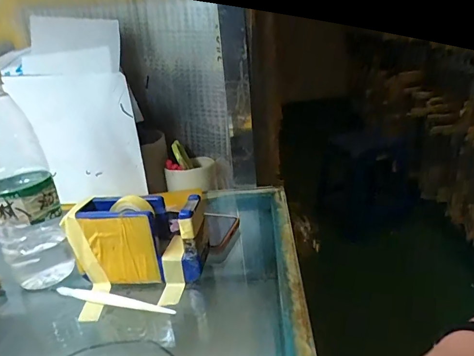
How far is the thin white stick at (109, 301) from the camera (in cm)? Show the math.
Opposite edges: (57, 292), (173, 310)
Actual size ≈ 11.3 cm
Apparent size = sqrt((173 - 57)^2 + (310 - 292)^2) = 117 px
Focal length ≈ 370 px
Depth = focal length * actual size / apparent size = 370 * 11.3 / 117 = 35.7 cm
